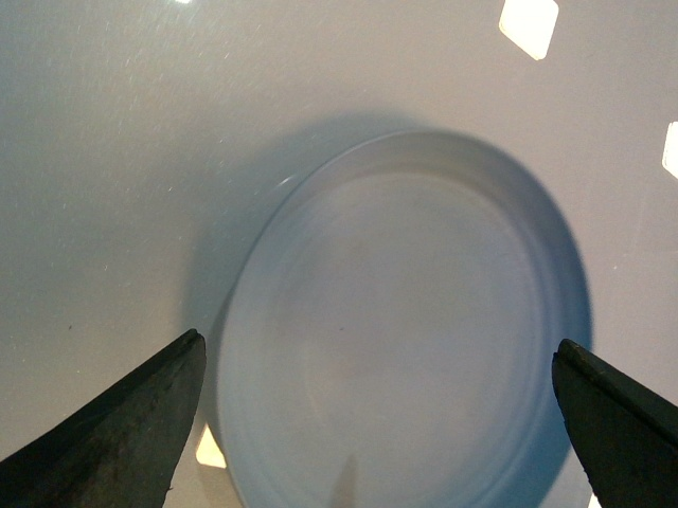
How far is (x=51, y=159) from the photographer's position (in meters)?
0.159

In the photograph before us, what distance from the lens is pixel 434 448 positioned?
21.7cm

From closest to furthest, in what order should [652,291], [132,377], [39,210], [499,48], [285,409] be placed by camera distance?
[132,377] → [39,210] → [285,409] → [499,48] → [652,291]

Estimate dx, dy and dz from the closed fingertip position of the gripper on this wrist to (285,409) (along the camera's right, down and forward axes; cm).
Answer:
(-3.2, 4.3, 8.1)

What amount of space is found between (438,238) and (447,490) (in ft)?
0.431

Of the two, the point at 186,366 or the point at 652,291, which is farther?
the point at 652,291

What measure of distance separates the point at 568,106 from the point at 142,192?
0.275 meters

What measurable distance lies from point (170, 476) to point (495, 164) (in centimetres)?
20.4

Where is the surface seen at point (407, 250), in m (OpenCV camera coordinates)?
(0.034, -0.005, 0.212)

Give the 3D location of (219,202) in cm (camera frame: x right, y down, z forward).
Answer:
(-5.1, -2.4, 18.0)

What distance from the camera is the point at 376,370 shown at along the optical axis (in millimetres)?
202

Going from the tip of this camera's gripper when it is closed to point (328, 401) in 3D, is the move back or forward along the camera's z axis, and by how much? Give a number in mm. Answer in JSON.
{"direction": "forward", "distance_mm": 89}

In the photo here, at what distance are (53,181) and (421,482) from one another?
0.214 m

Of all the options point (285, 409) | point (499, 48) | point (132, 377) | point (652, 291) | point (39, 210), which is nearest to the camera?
point (132, 377)

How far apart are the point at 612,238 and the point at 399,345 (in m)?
0.203

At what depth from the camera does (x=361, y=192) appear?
202mm

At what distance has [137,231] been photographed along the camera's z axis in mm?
169

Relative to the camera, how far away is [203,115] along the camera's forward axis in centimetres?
18.1

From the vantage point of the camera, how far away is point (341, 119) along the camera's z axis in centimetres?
20.1

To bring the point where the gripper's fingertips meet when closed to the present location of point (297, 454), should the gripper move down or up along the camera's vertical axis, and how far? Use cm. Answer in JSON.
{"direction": "down", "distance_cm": 6.4}

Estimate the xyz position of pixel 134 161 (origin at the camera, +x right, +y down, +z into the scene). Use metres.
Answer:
(-0.083, -0.040, 0.170)

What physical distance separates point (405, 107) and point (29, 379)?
0.203 meters

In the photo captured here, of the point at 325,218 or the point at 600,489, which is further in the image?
the point at 325,218

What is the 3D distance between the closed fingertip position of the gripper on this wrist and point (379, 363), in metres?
0.106

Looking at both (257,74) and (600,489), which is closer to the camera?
(600,489)

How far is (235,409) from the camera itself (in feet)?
0.574

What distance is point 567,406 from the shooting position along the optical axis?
95 millimetres
